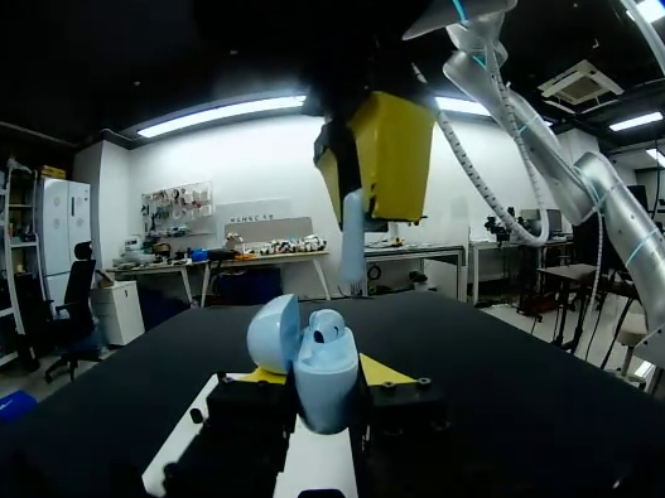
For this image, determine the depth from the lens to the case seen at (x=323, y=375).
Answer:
8 centimeters
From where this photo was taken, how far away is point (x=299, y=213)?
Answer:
305 centimeters
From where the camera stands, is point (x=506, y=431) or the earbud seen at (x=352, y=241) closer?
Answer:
The earbud seen at (x=352, y=241)
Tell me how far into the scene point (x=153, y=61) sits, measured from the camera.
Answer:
208 centimeters
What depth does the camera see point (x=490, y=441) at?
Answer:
14 centimeters
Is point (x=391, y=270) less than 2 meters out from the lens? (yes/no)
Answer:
No
